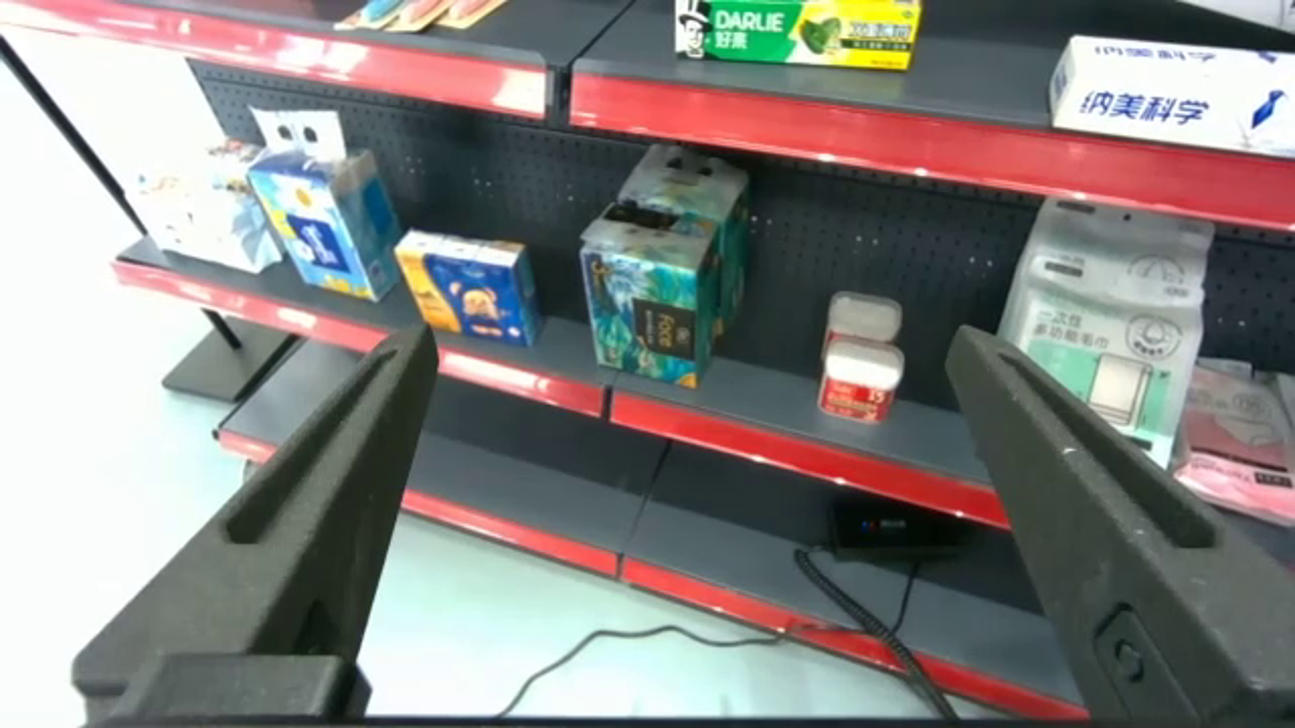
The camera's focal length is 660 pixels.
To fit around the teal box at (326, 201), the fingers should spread 6.3 inches.
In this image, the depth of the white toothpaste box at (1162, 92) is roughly 16.4 inches.
